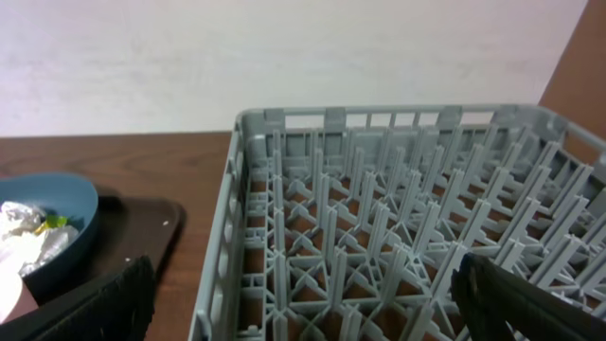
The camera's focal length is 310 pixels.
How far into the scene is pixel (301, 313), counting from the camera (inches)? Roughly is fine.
12 inches
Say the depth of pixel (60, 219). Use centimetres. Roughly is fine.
37 centimetres
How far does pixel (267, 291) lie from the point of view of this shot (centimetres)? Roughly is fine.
31 centimetres
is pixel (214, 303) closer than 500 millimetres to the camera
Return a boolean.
true
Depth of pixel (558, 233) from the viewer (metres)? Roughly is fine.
0.35 metres
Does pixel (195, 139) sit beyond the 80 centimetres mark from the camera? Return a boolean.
false
